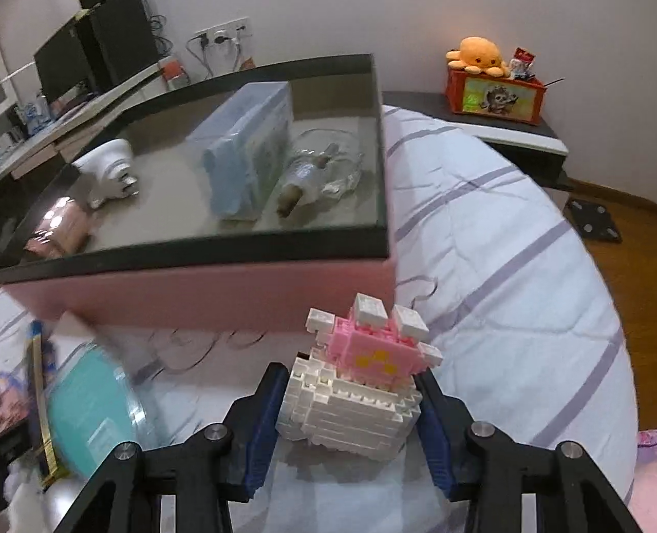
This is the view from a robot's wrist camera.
> Of point (127, 145) and point (412, 496), which is a longer way from the camera?
point (127, 145)
> Of point (360, 339) and point (562, 78), which is a longer way from the camera?
point (562, 78)
> Of point (104, 194) and point (226, 52), which is a longer way from the camera?
point (226, 52)
